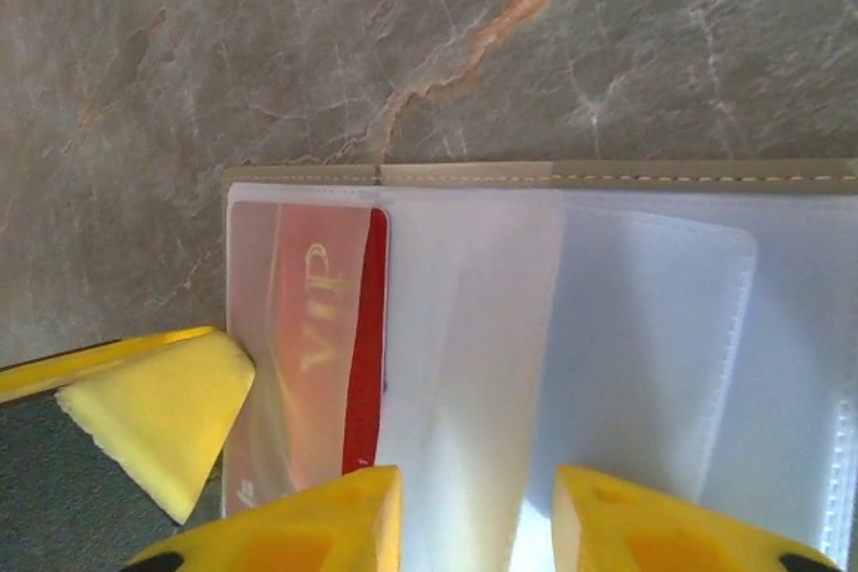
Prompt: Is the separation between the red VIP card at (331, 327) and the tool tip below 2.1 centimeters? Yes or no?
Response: No.

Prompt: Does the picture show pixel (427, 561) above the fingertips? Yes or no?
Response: No.

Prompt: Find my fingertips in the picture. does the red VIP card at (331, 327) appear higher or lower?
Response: Higher.

